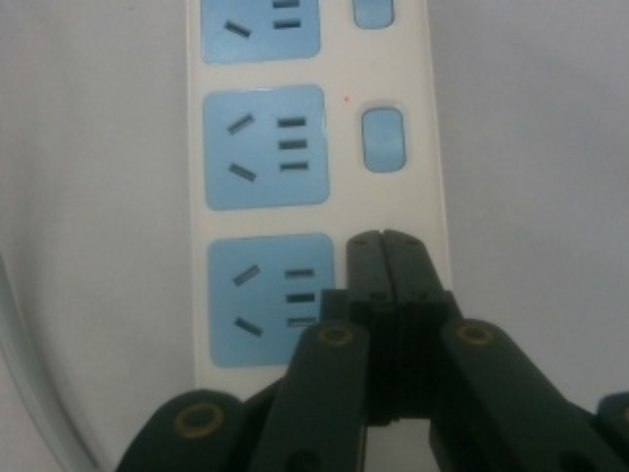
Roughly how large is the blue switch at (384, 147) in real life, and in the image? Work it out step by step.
Physical span ≈ 1.8 cm
Opposite edges: (381, 108), (386, 171)
Apparent span = √((386 − 381)² + (171 − 108)²) = 63 px
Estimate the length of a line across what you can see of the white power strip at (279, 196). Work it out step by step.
Physical span ≈ 6.8 cm
Opposite edges: (190, 199), (440, 192)
Apparent span = √((440 − 190)² + (199 − 192)²) = 250 px
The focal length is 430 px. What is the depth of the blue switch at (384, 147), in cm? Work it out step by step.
Depth = focal length × physical span / apparent span = 430 × 1.8 / 63 = 12.3 cm
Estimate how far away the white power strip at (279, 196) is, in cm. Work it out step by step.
Depth = focal length × physical span / apparent span = 430 × 6.8 / 250 = 11.7 cm
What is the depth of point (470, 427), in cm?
6.1
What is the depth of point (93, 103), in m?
0.151
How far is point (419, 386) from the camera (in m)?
0.080
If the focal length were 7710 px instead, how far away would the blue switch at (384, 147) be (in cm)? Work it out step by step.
Depth = focal length × physical span / apparent span = 7710 × 1.8 / 63 = 220.3 cm
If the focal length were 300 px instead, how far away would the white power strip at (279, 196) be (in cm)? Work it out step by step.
Depth = focal length × physical span / apparent span = 300 × 6.8 / 250 = 8.2 cm
